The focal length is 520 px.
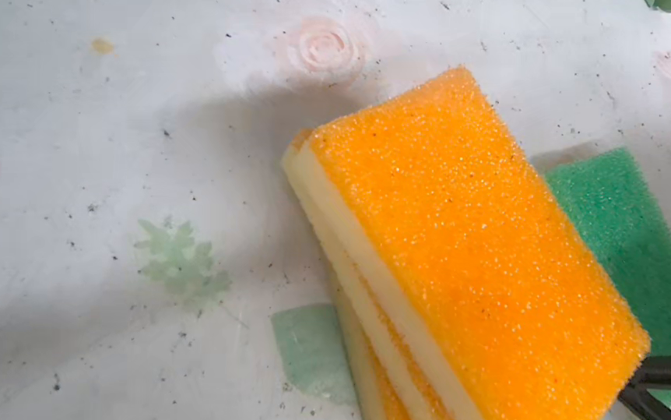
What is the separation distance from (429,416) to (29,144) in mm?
153

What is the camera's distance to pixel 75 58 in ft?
0.699

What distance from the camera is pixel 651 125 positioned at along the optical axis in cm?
32.0

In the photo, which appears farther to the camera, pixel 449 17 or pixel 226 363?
pixel 449 17

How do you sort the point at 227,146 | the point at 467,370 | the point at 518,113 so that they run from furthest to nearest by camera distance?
the point at 518,113
the point at 227,146
the point at 467,370

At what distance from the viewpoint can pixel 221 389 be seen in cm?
18.7

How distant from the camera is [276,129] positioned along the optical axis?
22.8 centimetres

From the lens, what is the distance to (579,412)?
0.486ft

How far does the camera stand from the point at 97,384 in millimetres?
178

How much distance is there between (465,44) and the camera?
0.286 meters

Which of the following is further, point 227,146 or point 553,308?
point 227,146

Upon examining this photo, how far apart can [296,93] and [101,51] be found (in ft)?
0.235

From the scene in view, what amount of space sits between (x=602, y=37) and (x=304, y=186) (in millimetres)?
275

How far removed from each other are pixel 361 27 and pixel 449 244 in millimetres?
145

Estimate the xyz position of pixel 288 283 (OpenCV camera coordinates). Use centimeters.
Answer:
(-1.5, 2.5, 20.6)

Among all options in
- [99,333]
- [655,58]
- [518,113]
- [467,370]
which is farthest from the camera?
[655,58]

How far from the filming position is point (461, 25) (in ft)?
0.954

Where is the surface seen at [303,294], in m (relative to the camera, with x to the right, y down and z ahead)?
(-0.010, 0.029, 0.206)

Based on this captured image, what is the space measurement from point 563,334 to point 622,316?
0.028 metres

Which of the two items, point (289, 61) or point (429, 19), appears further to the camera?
point (429, 19)

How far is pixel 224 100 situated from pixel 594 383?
170 mm

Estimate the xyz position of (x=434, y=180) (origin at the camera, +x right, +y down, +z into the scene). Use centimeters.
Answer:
(3.2, -0.9, 16.3)

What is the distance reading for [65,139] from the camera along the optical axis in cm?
20.2
